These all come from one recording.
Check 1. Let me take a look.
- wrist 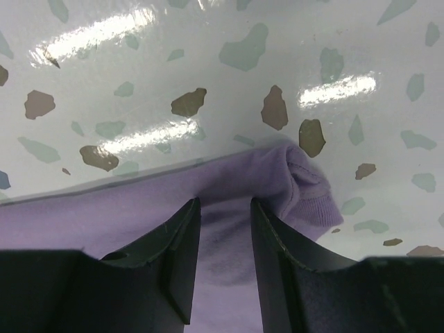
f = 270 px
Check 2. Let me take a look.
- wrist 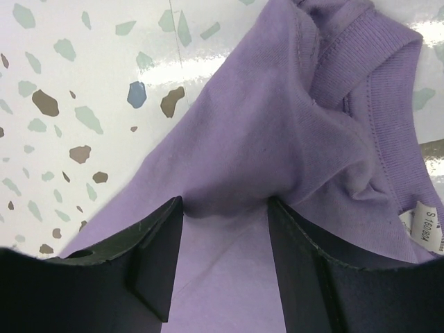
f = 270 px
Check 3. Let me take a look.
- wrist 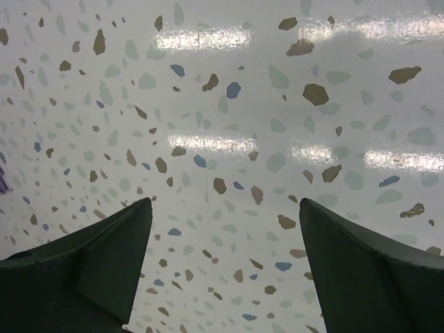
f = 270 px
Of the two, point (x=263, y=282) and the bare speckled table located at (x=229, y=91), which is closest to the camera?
bare speckled table located at (x=229, y=91)

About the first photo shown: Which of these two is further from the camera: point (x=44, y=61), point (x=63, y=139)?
point (x=63, y=139)

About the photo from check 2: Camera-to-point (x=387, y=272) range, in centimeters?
4.4

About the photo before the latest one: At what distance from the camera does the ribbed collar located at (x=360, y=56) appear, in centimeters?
10.9

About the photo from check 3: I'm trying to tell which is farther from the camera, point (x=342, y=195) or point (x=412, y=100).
point (x=342, y=195)

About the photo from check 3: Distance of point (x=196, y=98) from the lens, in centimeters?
25.9

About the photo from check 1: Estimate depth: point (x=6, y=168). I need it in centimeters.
15.9

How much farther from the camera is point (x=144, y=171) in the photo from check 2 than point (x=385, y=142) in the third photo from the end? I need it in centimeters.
3.8

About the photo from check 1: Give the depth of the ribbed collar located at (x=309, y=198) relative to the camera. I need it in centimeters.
14.7

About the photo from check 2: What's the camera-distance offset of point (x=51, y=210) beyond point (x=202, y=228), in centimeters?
4.5

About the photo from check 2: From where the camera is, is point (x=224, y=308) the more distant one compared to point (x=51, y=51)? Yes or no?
Yes.

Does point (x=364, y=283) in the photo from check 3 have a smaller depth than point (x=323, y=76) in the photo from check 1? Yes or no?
Yes.

